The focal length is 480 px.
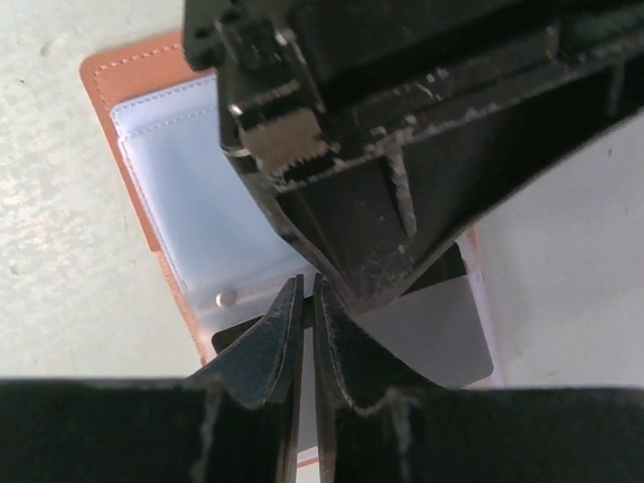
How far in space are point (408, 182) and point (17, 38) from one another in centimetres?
11.1

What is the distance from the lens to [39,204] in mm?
142

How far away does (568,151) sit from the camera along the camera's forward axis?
3.63 inches

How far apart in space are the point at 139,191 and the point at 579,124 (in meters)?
0.11

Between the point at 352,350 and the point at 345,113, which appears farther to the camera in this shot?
the point at 352,350

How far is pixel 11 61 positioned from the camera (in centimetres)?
12.8

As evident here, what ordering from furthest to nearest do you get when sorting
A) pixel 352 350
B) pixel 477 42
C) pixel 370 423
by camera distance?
pixel 352 350
pixel 477 42
pixel 370 423

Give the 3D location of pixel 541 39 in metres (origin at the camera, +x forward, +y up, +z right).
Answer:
(0.065, 0.027, 0.030)

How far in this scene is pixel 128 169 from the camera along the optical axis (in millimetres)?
139

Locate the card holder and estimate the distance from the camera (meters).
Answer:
(170, 188), 0.139 meters

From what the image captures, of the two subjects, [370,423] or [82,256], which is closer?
[370,423]

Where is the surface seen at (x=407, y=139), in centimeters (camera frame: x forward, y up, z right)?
(7.1, 1.5, 1.2)

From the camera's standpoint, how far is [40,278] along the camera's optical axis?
15.0 centimetres

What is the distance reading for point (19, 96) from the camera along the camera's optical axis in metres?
0.13

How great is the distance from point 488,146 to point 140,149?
0.303 ft

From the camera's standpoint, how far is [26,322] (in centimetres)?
15.5

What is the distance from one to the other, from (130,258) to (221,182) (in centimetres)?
4.1

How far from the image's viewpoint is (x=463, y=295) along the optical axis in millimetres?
163
